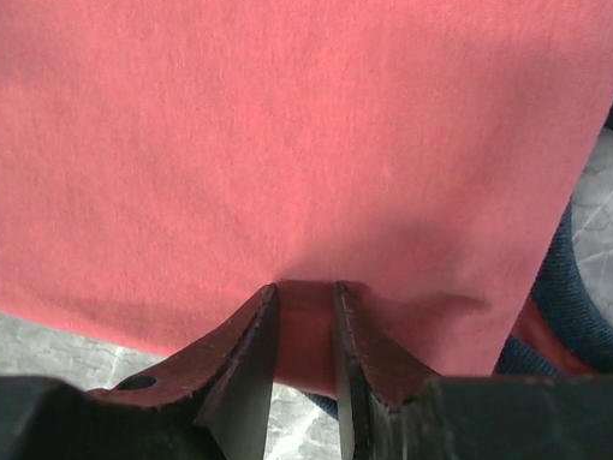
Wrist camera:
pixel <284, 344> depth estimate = 14.9 centimeters
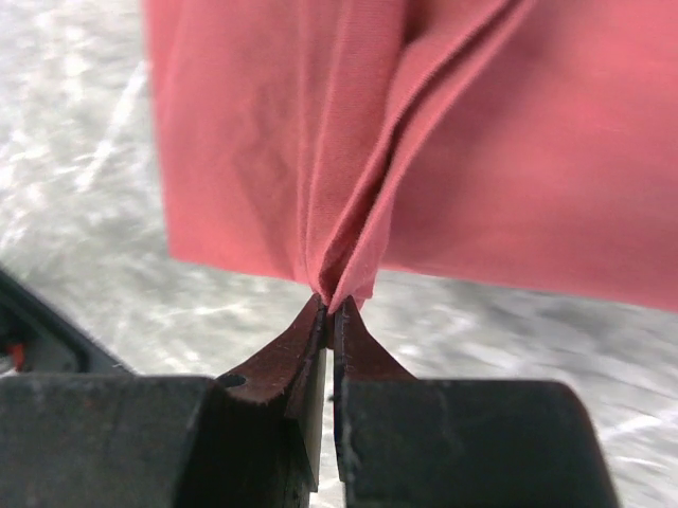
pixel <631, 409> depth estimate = 18.0 centimeters
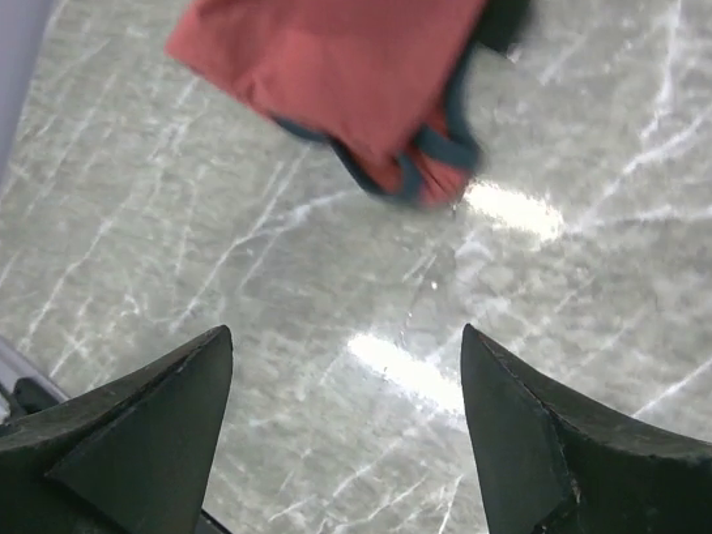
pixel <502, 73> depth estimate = 33.6 centimeters
